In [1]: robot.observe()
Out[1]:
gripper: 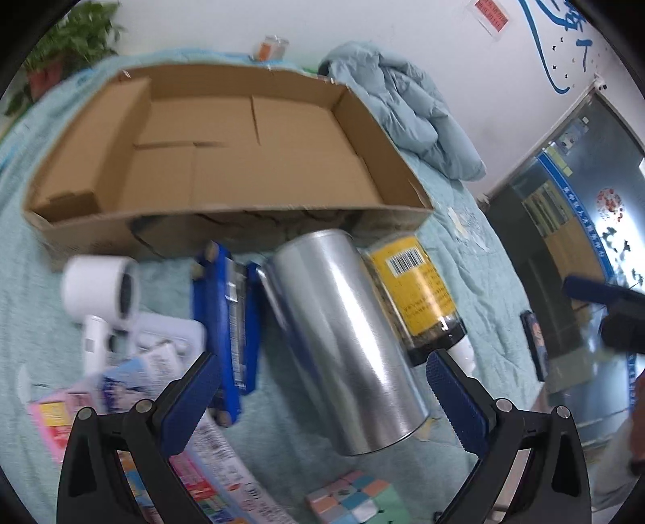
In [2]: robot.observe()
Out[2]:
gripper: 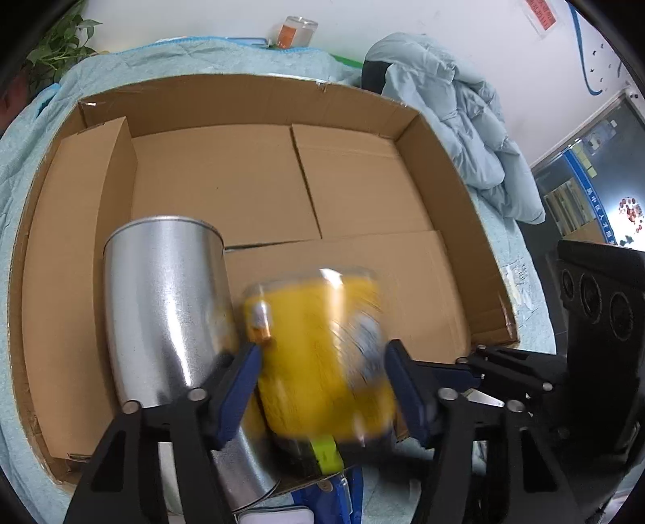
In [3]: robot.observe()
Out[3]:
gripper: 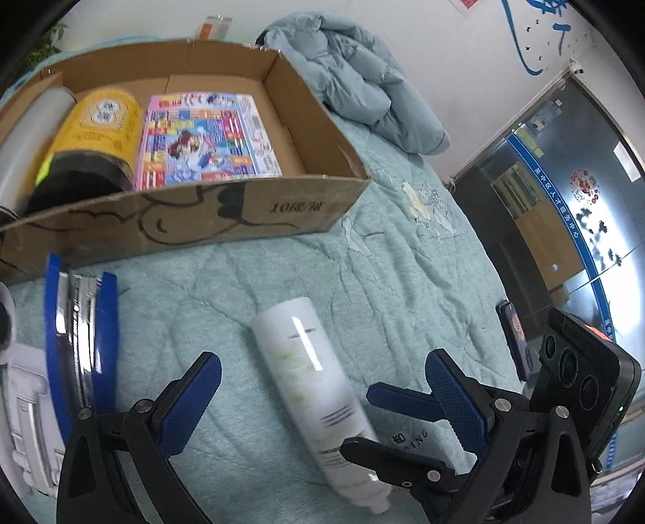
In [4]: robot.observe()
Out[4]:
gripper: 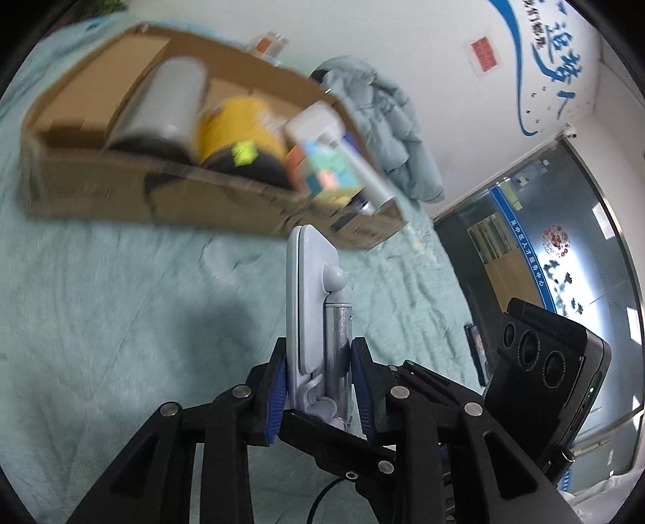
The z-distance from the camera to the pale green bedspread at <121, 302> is 0.158 meters.
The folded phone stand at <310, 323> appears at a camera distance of 0.108 meters.
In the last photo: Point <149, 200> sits 0.170 meters from the camera.
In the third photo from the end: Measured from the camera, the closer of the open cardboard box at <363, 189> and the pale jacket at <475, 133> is the open cardboard box.
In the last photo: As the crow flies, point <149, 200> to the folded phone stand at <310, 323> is 0.181 meters.
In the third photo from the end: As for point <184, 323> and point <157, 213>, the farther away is point <157, 213>.
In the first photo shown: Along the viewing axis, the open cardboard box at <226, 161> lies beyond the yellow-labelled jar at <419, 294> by 0.080 meters.
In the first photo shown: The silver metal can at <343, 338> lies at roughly 0.166 meters from the camera.
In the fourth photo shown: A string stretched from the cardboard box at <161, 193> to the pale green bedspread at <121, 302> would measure 0.100 meters.
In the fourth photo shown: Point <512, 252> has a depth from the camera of 2.106 meters.
